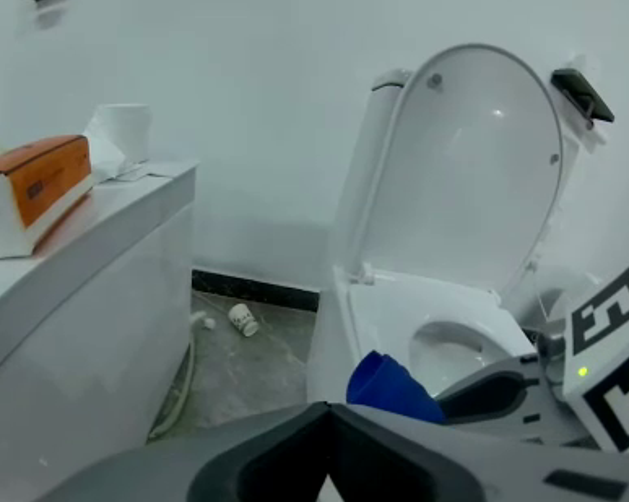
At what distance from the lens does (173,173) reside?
38.3 cm

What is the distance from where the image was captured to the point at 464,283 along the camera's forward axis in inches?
16.22

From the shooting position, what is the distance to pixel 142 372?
0.355 metres

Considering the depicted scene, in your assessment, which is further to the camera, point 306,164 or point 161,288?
point 306,164

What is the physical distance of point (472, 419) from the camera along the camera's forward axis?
13.2 centimetres

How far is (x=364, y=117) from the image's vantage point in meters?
0.410

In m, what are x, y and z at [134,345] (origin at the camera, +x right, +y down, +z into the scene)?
(-0.289, 0.142, 0.323)

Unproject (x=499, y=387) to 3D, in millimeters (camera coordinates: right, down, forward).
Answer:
(151, 107, 150)

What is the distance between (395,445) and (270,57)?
77.8 cm

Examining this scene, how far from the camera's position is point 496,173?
13.13 inches

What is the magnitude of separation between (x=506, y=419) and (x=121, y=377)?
467 millimetres

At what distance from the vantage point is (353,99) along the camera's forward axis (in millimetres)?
616

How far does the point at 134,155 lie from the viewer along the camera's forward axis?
37.5cm

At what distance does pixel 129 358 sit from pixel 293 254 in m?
0.568

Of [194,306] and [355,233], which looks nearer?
[355,233]

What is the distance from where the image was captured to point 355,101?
24.30 inches

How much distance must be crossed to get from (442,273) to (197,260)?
2.498ft

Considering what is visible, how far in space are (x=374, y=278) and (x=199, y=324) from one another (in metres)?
0.592

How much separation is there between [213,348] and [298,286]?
0.353 meters

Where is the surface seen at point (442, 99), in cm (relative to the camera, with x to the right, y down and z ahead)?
(17.0, -21.0, 28.9)

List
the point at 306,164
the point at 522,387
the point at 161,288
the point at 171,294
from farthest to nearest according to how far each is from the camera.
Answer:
the point at 306,164 > the point at 171,294 > the point at 161,288 > the point at 522,387

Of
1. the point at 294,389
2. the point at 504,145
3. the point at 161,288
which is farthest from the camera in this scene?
the point at 294,389

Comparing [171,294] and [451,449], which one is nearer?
[451,449]
